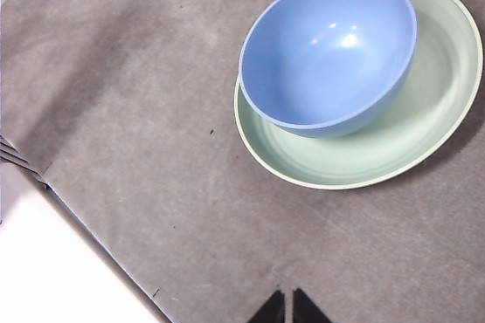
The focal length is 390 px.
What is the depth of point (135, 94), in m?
0.442
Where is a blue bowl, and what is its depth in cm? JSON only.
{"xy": [325, 63], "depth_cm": 35.5}
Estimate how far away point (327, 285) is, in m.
0.298
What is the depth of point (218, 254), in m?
0.340
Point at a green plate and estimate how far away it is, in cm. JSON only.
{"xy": [433, 100], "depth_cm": 30.7}
